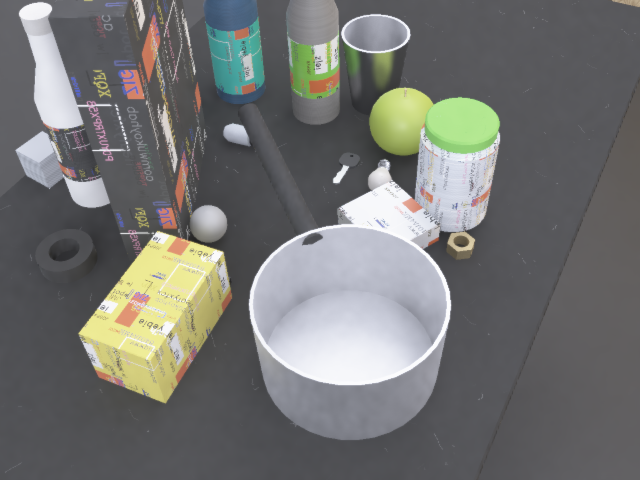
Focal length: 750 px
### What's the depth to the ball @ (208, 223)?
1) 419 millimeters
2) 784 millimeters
2

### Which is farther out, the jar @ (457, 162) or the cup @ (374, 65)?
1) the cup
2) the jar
1

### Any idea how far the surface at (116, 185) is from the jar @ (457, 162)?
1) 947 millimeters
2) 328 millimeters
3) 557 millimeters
2

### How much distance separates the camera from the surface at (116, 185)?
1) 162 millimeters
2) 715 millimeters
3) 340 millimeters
2

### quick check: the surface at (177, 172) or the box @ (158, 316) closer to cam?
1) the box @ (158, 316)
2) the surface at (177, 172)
1

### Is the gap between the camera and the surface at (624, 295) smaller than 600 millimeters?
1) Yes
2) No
2

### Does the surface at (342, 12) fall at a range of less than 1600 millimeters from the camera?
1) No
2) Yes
2

